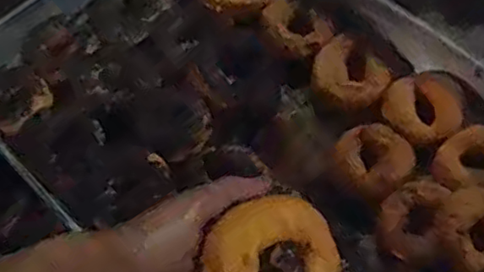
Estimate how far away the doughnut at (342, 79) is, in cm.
72.6
